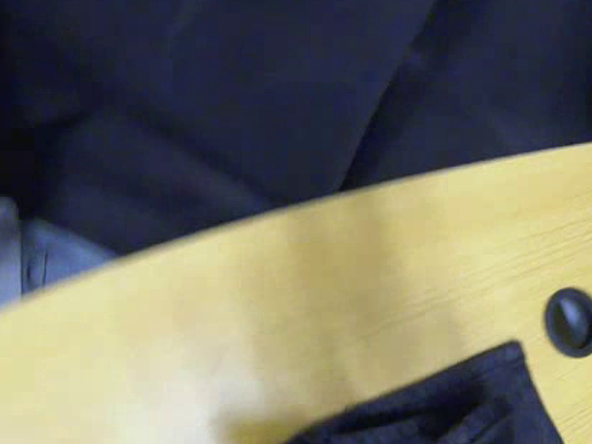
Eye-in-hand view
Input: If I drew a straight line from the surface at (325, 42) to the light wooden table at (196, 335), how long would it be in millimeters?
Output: 413
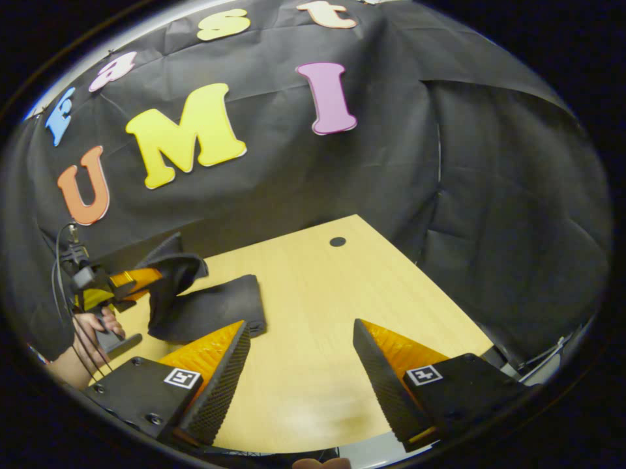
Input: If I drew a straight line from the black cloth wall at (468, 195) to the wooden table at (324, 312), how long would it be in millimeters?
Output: 754
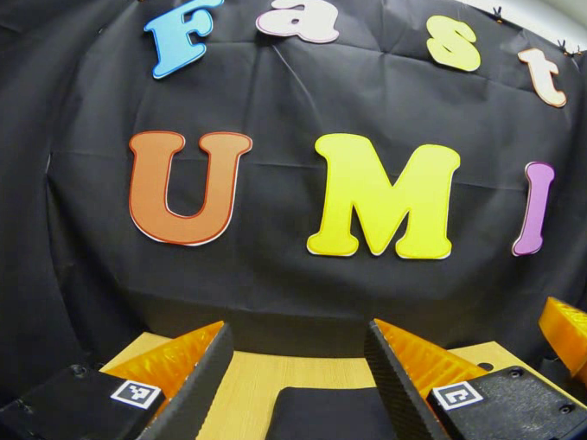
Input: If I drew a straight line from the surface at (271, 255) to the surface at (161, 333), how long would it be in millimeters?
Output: 428
